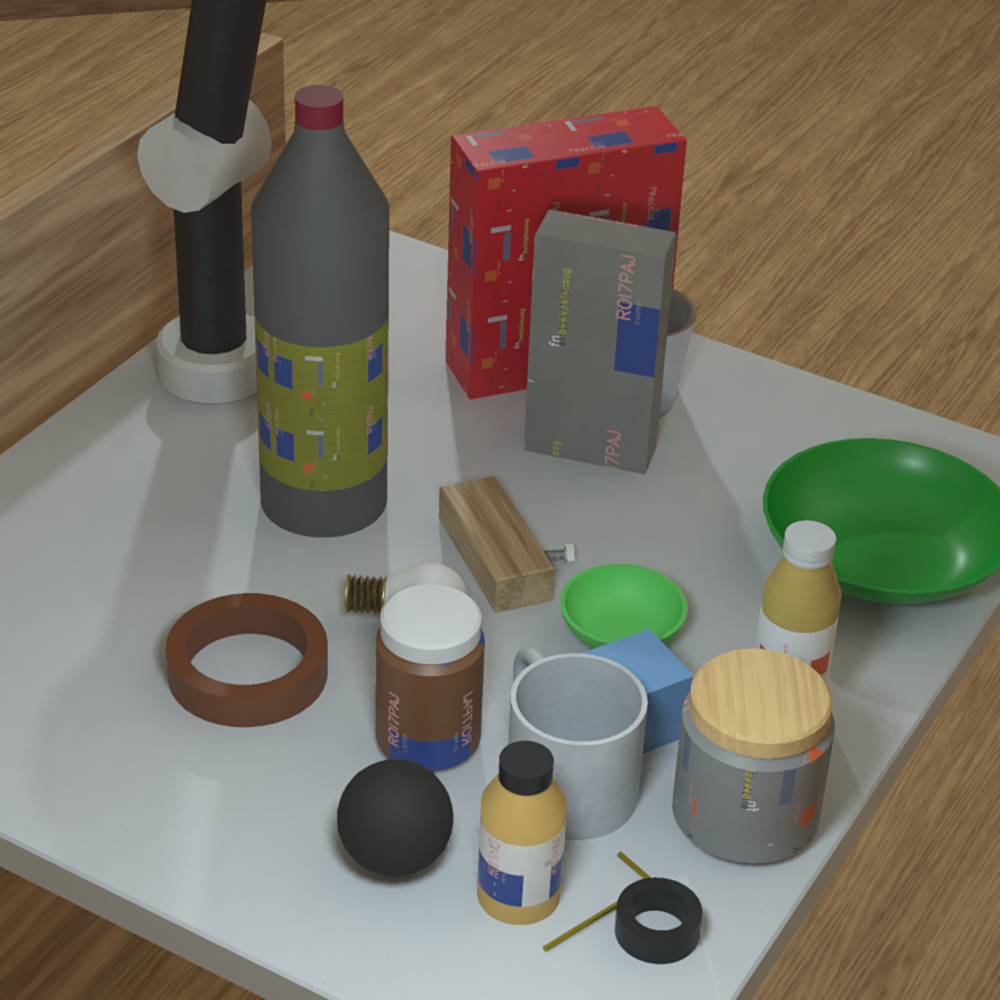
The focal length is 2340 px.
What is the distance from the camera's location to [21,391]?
173.6cm

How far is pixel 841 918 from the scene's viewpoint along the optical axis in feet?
7.461

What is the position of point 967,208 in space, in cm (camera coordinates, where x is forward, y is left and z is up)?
(338.9, -67.7, 42.2)

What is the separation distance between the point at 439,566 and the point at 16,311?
411 mm

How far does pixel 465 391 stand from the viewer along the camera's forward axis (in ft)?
5.689

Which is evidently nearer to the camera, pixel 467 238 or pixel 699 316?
pixel 467 238

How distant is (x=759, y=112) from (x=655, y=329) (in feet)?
6.861

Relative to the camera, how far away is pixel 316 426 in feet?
5.041

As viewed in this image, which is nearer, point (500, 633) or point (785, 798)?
point (785, 798)

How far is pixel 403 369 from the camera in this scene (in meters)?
1.759

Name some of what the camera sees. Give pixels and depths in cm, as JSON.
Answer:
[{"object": "bottle", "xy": [522, 837], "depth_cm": 127.6}]

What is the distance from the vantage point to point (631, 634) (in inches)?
59.72

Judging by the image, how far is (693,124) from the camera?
3.564 metres

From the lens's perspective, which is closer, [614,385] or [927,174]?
[614,385]

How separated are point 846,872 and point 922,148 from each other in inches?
60.35

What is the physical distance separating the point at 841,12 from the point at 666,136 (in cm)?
234.6

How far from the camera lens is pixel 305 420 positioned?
153.5 centimetres

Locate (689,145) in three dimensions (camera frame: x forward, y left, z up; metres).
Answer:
(3.511, -0.284, 0.532)
